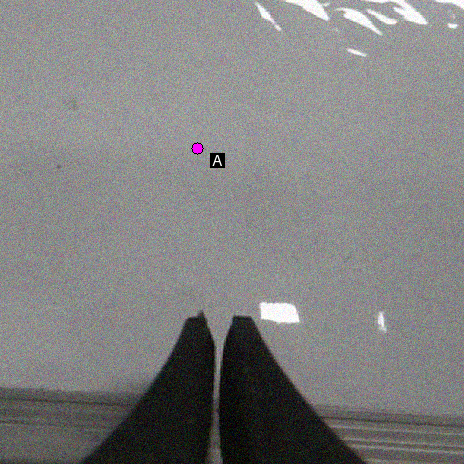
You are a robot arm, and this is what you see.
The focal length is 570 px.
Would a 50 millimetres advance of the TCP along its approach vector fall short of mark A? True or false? true
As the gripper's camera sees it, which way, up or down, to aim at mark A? up
